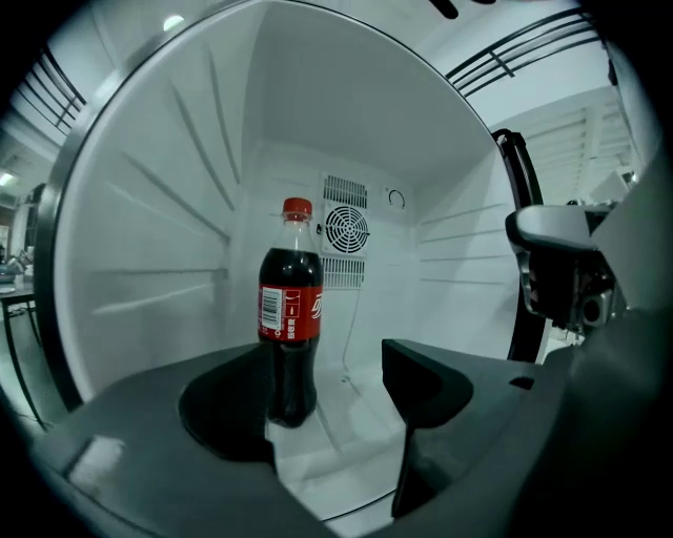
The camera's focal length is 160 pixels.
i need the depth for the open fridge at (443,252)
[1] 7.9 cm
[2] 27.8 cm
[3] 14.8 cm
2
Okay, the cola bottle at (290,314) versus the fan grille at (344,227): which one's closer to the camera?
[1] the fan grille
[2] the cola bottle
2
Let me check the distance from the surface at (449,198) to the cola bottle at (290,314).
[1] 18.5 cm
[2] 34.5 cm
2
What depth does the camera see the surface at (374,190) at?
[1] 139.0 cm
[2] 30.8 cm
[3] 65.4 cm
2
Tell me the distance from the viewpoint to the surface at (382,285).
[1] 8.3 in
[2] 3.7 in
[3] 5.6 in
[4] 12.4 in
4
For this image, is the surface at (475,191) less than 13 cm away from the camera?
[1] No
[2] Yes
1
